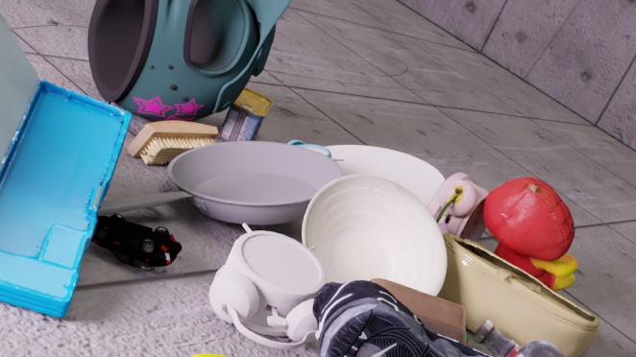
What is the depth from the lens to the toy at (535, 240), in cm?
120.1
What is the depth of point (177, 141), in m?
1.061
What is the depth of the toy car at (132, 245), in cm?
84.2
